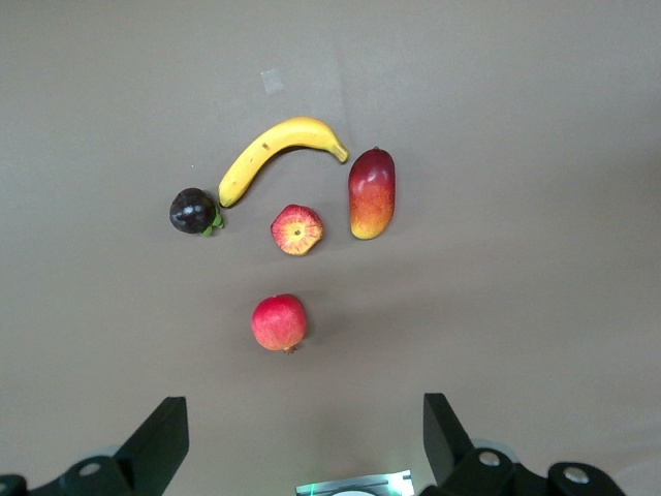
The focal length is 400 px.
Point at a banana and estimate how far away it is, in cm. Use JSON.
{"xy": [296, 131], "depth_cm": 52.2}
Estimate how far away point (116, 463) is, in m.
0.109
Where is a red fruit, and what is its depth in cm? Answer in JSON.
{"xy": [279, 317], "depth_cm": 55.2}
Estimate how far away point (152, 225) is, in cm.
58.9
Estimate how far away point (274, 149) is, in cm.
53.1
